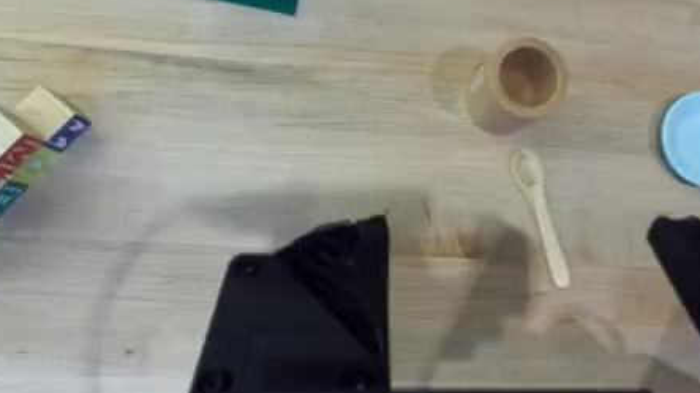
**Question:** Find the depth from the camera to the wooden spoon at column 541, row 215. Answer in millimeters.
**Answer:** 439 mm.

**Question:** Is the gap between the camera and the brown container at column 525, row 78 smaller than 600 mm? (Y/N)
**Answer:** Y.

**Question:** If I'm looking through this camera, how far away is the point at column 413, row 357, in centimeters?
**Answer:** 42.3 cm.

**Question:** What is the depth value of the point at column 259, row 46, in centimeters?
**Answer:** 43.6 cm.

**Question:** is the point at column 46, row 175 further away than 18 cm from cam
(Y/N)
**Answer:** Y.

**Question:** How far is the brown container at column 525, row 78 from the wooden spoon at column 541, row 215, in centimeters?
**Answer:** 10.6 cm.

